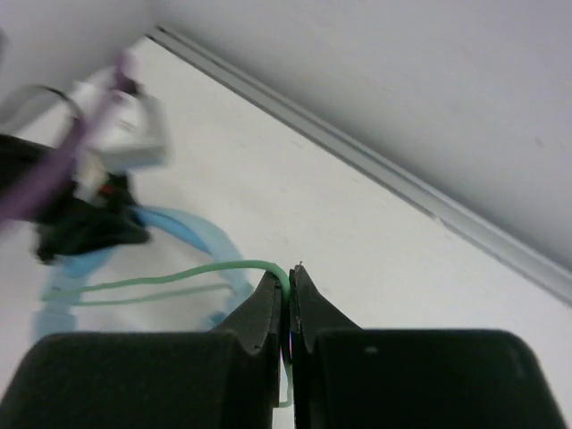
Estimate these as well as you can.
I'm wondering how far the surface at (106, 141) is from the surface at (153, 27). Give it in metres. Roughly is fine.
0.62 metres
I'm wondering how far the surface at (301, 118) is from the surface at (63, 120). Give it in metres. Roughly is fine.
0.40 metres
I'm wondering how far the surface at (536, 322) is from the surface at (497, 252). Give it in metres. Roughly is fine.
0.10 metres
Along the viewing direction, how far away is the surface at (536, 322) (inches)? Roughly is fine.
18 inches
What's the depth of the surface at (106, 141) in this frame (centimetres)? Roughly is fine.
20 centimetres
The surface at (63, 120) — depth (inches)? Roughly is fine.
23 inches
